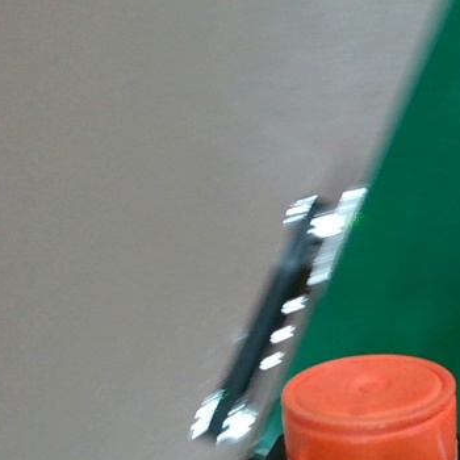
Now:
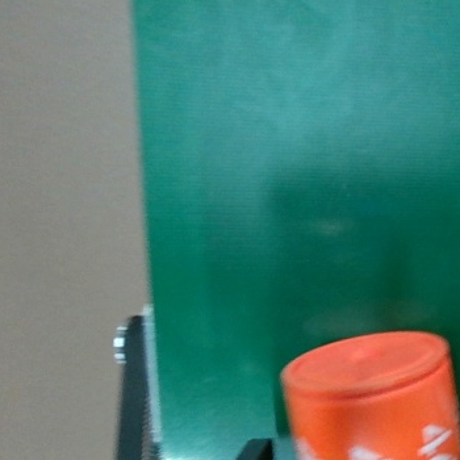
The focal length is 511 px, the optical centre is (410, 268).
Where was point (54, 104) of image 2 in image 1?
[307, 25]
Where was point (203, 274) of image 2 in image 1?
[416, 179]
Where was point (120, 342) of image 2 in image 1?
[302, 208]
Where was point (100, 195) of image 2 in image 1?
[309, 102]
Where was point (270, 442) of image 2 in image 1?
moved
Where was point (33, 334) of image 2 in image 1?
[209, 181]
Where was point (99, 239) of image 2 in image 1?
[292, 133]
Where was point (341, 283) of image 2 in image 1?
out of view
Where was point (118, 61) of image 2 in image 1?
[367, 16]
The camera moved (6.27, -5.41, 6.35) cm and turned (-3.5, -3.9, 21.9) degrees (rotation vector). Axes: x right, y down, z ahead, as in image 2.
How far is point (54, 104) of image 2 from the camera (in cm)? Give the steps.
In image 1: (307, 25)
Lens distortion: small
Without the rotation = (307, 25) rotated by (3.5, 3.9, -21.9) degrees = (250, 42)
Shift in x = 250 - 54 = 196 px
Pixels from centre = 250 - 410 = -160 px
Depth = (focal length * move right - pixels from centre * move ahead) / shift = (511 * 6.27 - (-160) * 6.35) / 196 = (3203.97 - (-1016)) / 196 = 4219.97 / 196 = 21.5 cm
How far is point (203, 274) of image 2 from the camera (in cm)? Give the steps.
In image 1: (416, 179)
Lens distortion: small
Without the rotation = (416, 179) rotated by (3.5, 3.9, -21.9) degrees = (410, 145)
Shift in x = 410 - 203 = 207 px
Pixels from centre = 410 - 410 = 0 px
Depth = (focal length * move right - pixels from centre * move ahead) / shift = (511 * 6.27 - 0 * 6.35) / 207 = (3203.97 - 0) / 207 = 3203.97 / 207 = 15.5 cm
